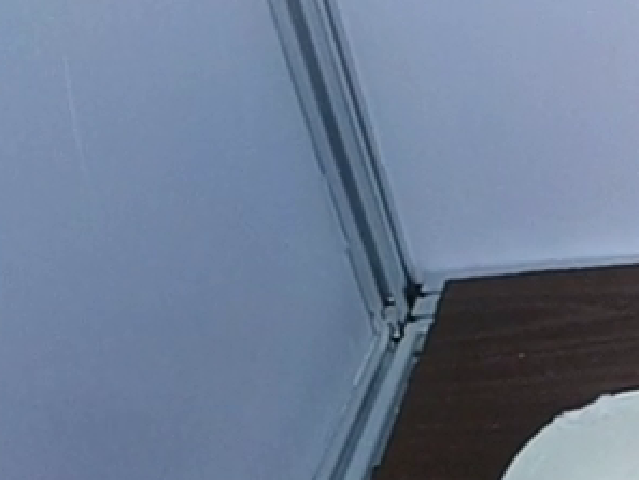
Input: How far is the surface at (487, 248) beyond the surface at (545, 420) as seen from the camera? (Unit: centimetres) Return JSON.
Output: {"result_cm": 16.6}
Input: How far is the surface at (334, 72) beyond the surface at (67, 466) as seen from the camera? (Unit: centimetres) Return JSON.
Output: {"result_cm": 20.5}
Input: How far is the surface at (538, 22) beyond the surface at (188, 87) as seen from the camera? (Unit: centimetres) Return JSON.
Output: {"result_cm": 6.0}
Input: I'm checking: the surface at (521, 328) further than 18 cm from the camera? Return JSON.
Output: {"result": true}
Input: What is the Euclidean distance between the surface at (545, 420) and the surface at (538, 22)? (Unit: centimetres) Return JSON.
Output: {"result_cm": 23.7}
